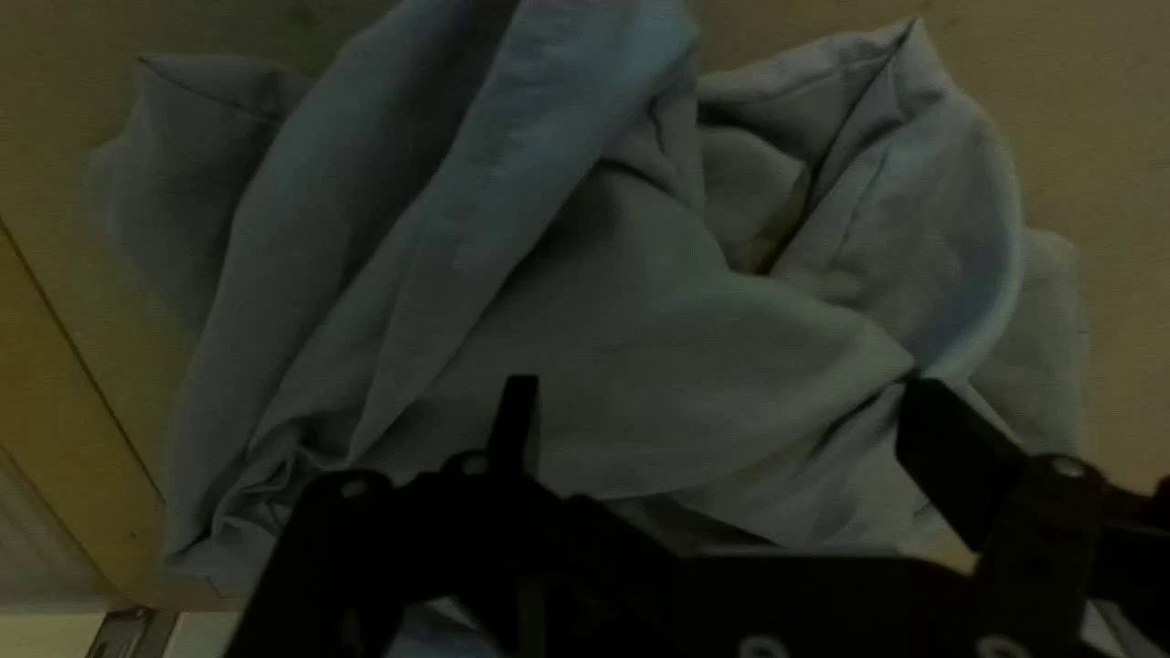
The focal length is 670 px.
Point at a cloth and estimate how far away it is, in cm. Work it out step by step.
Pixel: (798, 217)
Endpoints: (176, 306), (1063, 243)
Size in the image = √((1063 − 176)² + (306 − 243)²) = 889 px
Physical size ≈ 27.2 cm
Distance = focal length × physical size ÷ size in the image = 670 × 27.2 ÷ 889 = 20.5 cm
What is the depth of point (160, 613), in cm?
35.9
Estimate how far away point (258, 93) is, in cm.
16.8
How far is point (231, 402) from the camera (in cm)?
19.4
